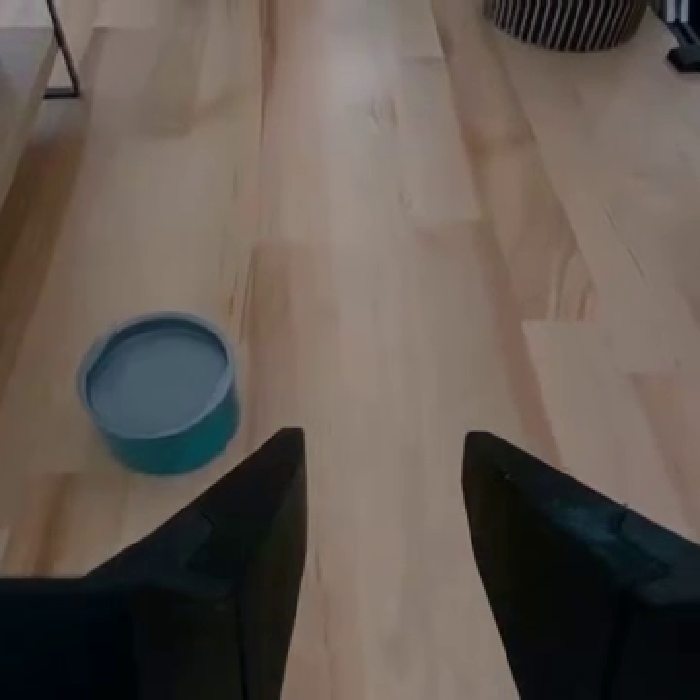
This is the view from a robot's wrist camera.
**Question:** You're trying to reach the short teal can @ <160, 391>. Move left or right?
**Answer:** left

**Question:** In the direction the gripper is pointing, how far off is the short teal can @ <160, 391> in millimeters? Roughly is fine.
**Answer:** 141 mm

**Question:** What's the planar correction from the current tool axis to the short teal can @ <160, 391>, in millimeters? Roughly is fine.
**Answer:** 84 mm left and 47 mm down

